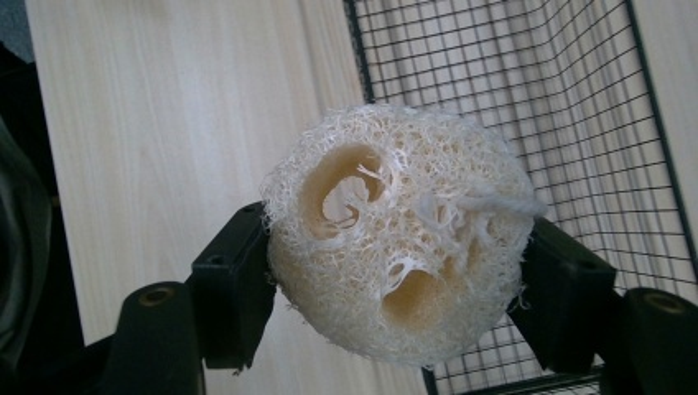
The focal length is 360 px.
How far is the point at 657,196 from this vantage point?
0.26m

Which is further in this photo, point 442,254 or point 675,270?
point 675,270

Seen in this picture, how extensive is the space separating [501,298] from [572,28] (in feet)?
0.89

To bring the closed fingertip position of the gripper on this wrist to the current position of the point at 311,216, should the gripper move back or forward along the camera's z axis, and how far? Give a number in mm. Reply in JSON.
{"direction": "back", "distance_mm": 30}

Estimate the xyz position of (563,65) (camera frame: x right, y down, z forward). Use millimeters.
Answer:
(160, -98, 264)

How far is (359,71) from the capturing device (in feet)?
0.88

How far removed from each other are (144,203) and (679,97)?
403mm

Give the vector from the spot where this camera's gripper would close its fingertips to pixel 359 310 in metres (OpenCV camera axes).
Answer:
(-0.006, 0.018, -0.033)

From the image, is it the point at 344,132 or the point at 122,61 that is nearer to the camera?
the point at 344,132

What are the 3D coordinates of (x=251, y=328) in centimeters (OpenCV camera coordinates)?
(-2.1, 2.8, 7.7)

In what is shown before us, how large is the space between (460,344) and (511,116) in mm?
227

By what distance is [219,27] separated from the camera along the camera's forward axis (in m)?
0.28

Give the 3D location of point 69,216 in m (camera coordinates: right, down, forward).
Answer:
(-0.213, 0.015, 0.272)

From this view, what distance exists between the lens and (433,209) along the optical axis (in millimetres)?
76

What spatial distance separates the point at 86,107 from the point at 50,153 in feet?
0.45

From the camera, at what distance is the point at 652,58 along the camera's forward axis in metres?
0.26

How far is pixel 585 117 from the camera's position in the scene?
26.0 centimetres

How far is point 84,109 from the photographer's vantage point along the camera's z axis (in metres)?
0.28

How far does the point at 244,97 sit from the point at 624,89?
0.28 meters

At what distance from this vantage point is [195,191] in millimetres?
270

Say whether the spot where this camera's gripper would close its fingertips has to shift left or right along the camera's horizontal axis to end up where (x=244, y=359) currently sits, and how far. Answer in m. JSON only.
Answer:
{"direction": "left", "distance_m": 0.030}

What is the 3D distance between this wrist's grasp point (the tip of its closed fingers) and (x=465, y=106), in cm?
18.7

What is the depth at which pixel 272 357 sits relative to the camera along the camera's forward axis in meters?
0.26

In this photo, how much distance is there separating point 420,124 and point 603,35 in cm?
27.2
